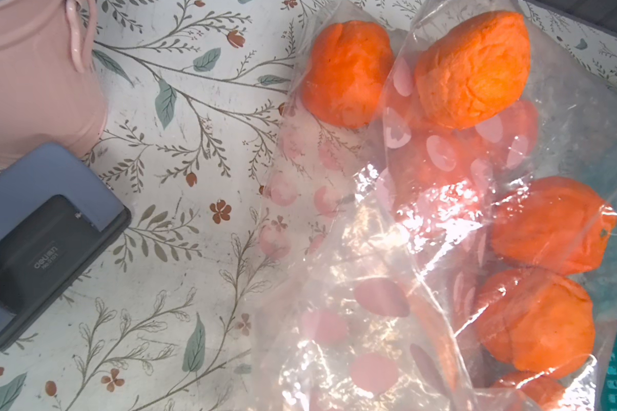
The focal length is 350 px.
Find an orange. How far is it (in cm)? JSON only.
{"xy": [471, 70], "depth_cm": 19.9}
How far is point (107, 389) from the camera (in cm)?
20.8
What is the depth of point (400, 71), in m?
0.224
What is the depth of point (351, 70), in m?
0.244
